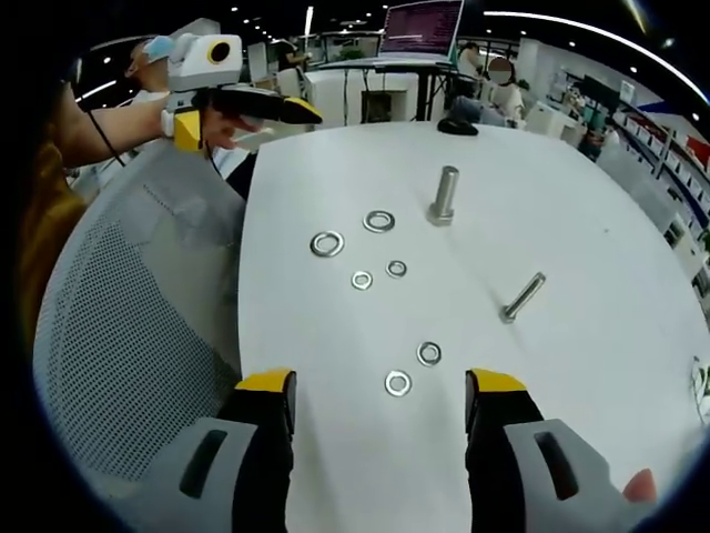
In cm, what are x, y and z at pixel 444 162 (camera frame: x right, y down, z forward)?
(13.5, -18.1, 35.5)

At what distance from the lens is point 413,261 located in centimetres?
22.1

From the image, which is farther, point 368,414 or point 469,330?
point 469,330

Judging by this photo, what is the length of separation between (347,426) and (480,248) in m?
0.214

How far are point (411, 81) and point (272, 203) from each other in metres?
1.923

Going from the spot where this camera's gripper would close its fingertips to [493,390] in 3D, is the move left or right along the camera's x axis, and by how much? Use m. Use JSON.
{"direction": "right", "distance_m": 0.050}

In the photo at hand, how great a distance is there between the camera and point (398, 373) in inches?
6.20

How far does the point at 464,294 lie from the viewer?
0.198m

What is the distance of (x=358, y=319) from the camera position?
185 millimetres

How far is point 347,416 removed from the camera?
0.452 feet

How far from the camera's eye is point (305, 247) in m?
0.234

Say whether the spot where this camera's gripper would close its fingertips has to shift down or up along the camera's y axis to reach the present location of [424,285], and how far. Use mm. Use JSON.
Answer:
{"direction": "up", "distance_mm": 47}

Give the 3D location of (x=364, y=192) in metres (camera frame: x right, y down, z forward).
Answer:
(-0.001, -0.098, 0.292)

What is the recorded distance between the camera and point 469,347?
16.7 centimetres

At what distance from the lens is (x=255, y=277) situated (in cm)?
21.2

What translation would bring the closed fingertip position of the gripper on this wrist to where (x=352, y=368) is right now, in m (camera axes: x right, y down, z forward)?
(-0.013, 0.011, 0.035)

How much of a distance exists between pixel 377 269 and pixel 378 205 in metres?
0.096

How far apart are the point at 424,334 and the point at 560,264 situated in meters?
0.210

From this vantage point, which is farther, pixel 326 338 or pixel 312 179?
pixel 312 179

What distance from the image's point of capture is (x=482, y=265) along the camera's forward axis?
0.218 metres

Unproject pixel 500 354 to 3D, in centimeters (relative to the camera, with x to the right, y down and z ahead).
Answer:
(11.2, 7.1, 16.1)

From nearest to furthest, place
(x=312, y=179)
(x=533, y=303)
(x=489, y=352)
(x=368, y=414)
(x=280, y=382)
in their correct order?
(x=280, y=382)
(x=368, y=414)
(x=489, y=352)
(x=533, y=303)
(x=312, y=179)

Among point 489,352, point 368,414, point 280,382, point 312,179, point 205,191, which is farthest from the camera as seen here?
point 312,179

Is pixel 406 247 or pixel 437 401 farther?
pixel 406 247

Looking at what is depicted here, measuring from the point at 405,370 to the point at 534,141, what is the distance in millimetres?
808

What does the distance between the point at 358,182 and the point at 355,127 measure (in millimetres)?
260

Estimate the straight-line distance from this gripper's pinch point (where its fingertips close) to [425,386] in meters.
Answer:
0.052
